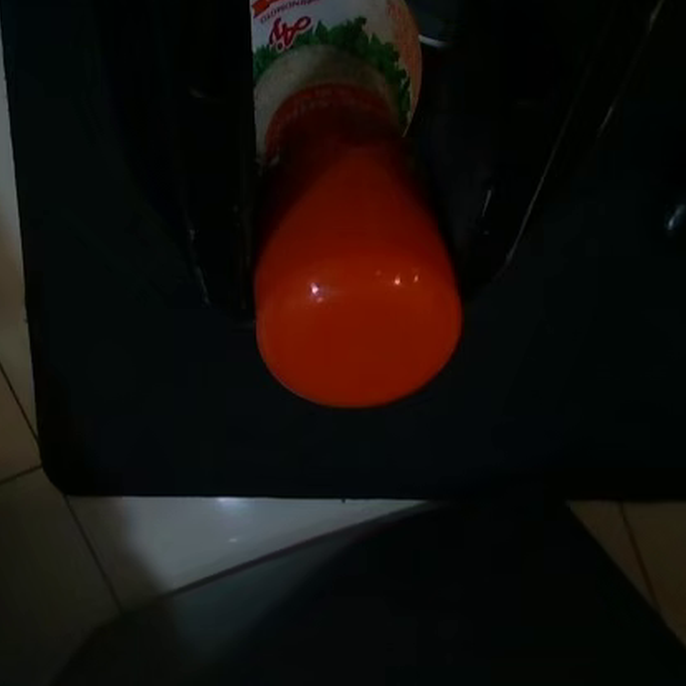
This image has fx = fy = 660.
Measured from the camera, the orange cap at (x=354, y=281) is 2.7 in away.
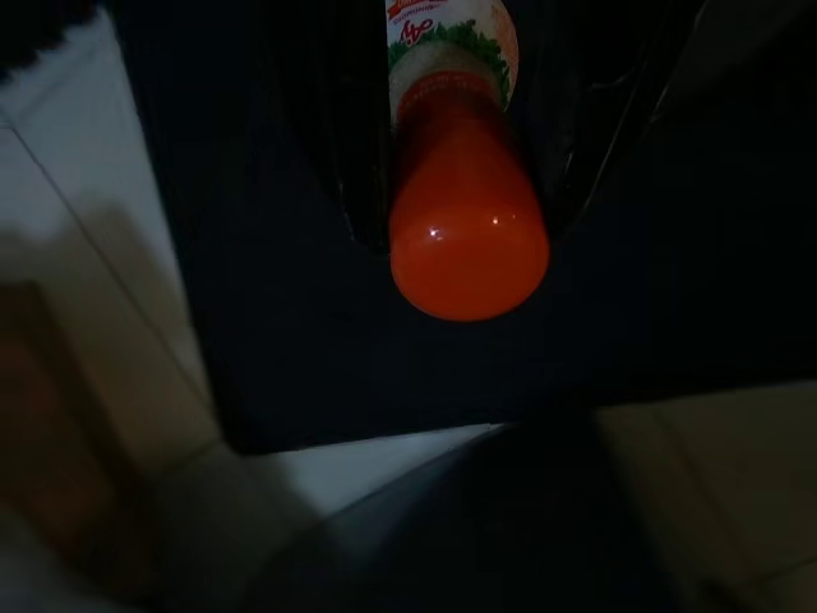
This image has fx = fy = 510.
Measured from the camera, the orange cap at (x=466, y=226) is 2.8 in away.
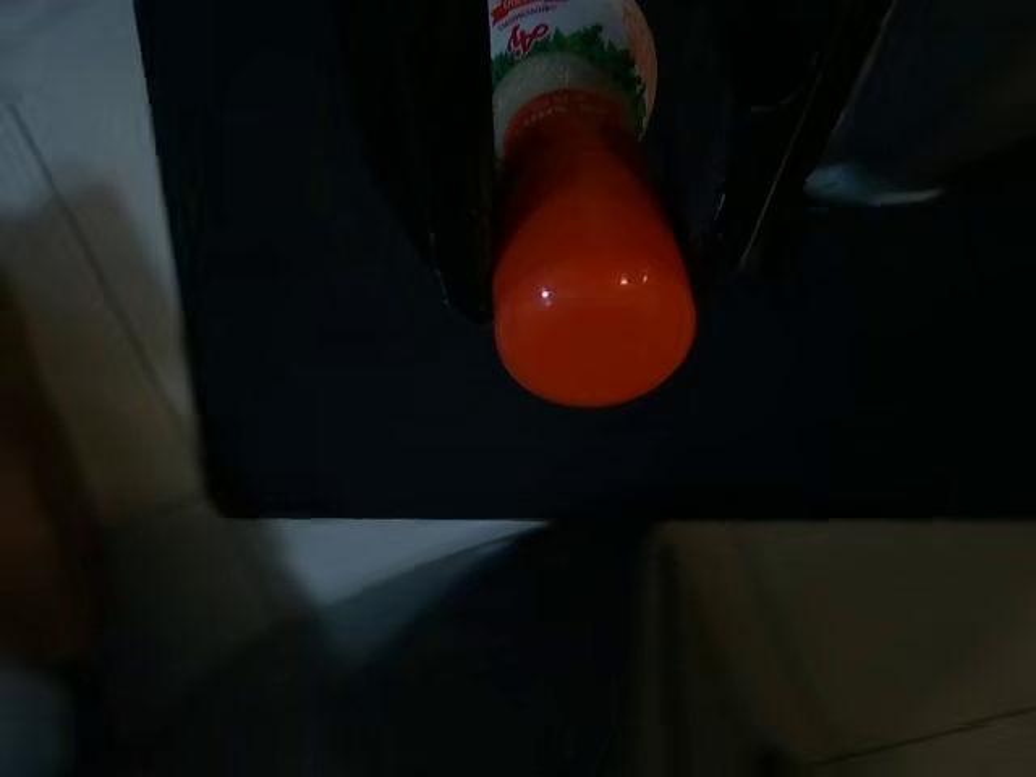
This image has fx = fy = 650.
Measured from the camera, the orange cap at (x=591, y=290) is 2.8 in away.
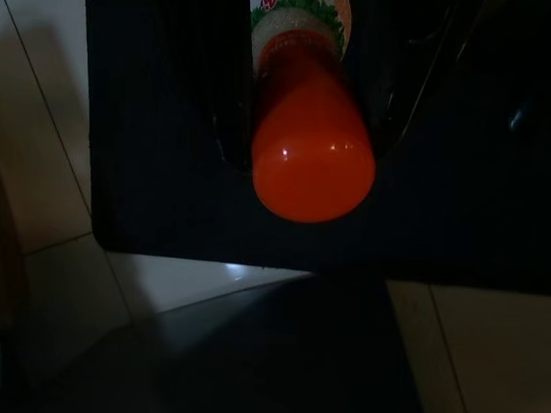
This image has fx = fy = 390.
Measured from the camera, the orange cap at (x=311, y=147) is 2.8 in away.
